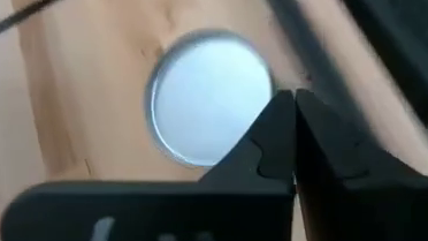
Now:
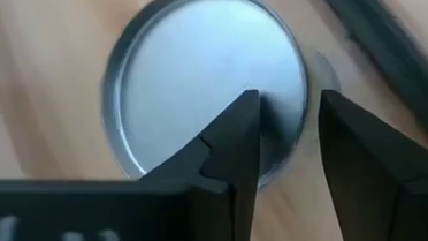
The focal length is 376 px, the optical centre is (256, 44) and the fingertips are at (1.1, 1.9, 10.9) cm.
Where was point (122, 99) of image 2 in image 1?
[155, 110]
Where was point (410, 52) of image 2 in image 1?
[344, 94]
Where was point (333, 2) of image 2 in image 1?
[300, 52]
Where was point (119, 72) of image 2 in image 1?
[152, 90]
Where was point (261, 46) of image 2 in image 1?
[249, 82]
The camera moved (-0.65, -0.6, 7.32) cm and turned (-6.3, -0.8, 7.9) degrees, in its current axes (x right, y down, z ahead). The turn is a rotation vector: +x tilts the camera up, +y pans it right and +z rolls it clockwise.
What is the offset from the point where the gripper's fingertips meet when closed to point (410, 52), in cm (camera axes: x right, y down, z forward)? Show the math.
Match in image 1: (344, 94)
Lens distortion: small
Corrected for the turn = (344, 94) rotated by (6.3, 0.8, -7.9) degrees = (352, 40)
Disparity in x = 352 - 410 = -58 px
Pixels from centre = 352 - 256 = 96 px
Depth = (focal length * move right - pixels from centre * move ahead) / disparity = (376 * (-0.65) - 96 * 7.32) / (-58) = (-244.4 - 702.72) / (-58) = -947.12 / (-58) = 16.3 cm
Right of the camera = (x - centre x) * depth / focal length = (410 - 256) * 16.3 / 376 = 6.7 cm
Down from the camera = (y - centre y) * depth / focal length = (52 - 44) * 16.3 / 376 = 0.3 cm
Offset = (right, down, depth) - fingertips = (6.7, 0.3, 16.3) - (1.1, 1.9, 10.9) = (5.6, -1.6, 5.4) cm
If I closed now, would that point be between the fingertips? no
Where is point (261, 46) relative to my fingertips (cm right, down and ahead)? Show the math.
Match in image 1: (249, 82)
Lens distortion: small
Corrected for the turn = (249, 82) rotated by (6.3, 0.8, -7.9) degrees = (257, 41)
Disparity in y = 41 - 46 = -5 px, too small to triangulate
Depth by eye ≈ 11.2 cm
Right of the camera = (x - centre x) * depth / focal length = (261 - 256) * 11.2 / 376 = 0.1 cm
Down from the camera = (y - centre y) * depth / focal length = (46 - 44) * 11.2 / 376 = 0.1 cm
Offset = (right, down, depth) - fingertips = (0.1, 0.1, 11.2) - (1.1, 1.9, 10.9) = (-1.0, -1.8, 0.3) cm
If I closed now, would that point be between the fingertips? maybe
